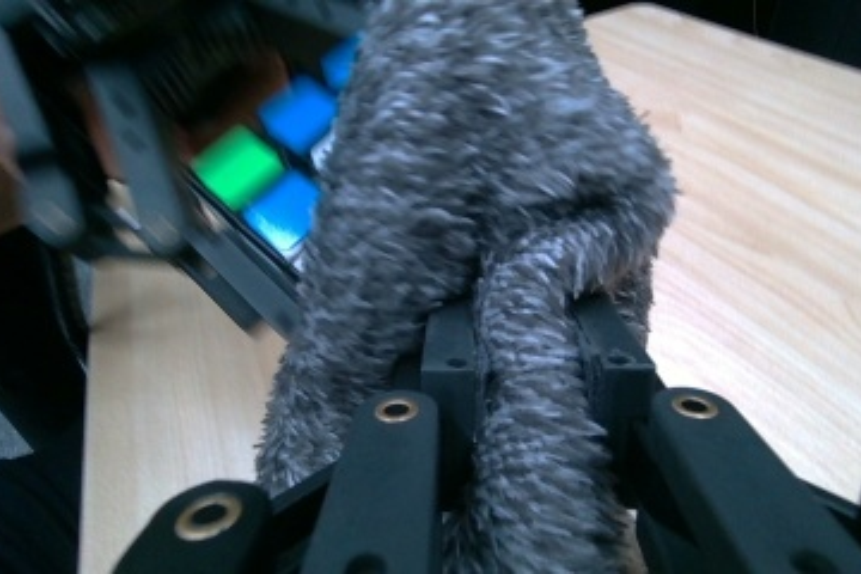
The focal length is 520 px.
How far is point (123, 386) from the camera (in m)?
0.262
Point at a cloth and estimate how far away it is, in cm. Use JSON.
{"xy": [481, 180], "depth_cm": 8.7}
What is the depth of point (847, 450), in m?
0.205
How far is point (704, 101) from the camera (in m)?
0.418
